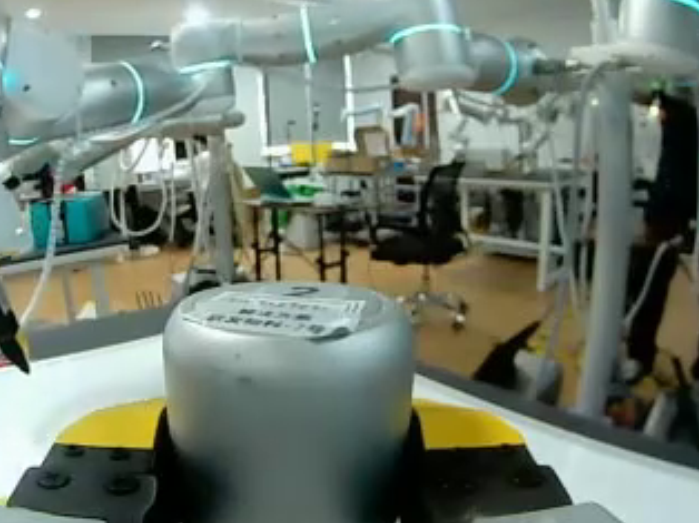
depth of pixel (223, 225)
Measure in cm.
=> 243.7
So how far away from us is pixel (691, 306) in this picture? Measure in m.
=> 2.030
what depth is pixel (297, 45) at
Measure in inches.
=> 29.4
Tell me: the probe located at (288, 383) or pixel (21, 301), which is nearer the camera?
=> probe located at (288, 383)
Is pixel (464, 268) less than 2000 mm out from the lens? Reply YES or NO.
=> NO.
